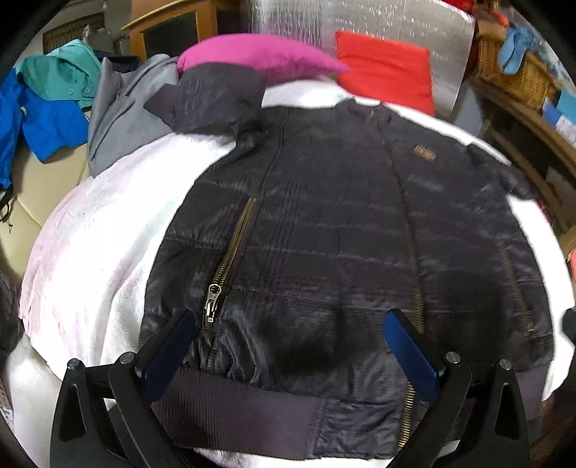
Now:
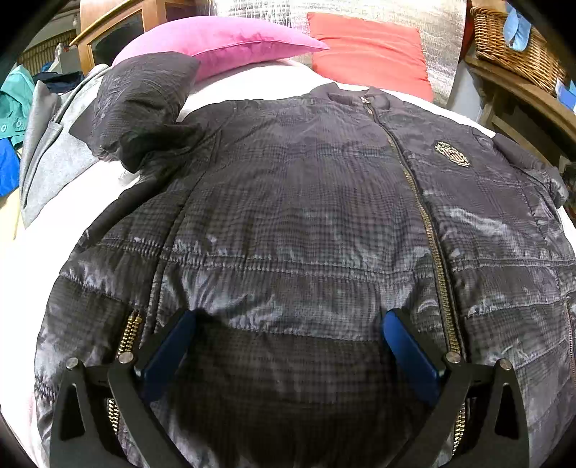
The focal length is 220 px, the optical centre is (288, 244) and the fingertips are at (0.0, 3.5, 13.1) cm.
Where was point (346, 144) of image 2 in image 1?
[356, 144]
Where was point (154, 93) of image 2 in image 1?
[250, 96]
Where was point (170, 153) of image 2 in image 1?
[257, 134]
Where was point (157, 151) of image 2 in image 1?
[251, 132]
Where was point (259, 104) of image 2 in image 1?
[303, 111]
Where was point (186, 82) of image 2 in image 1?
[263, 91]
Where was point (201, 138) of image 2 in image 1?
[271, 129]
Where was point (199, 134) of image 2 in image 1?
[271, 127]
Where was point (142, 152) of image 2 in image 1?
[243, 131]
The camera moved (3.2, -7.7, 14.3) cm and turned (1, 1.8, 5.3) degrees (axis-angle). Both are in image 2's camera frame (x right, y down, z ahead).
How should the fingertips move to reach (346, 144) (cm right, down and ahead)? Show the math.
Same point in image 1: (356, 144)
Lens distortion: too large to triangulate
Depth by eye ≈ 17.8 cm
Right of the camera ≈ 5.2 cm
Down from the camera ≈ -9.0 cm
Offset = (right, down, depth) - fingertips = (5.2, -9.0, 17.8) - (0.0, 3.5, 13.1) = (5.2, -12.5, 4.7) cm
Between the fingers? no
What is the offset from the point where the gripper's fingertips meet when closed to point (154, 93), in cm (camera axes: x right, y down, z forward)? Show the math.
Same point in image 1: (250, 96)
Lens distortion: too large to triangulate
Depth by eye ≈ 13.6 cm
Right of the camera ≈ -12.0 cm
Down from the camera ≈ -13.7 cm
Offset = (right, down, depth) - fingertips = (-12.0, -13.7, 13.6) - (0.0, 3.5, 13.1) = (-12.0, -17.2, 0.5) cm
Between the fingers? no
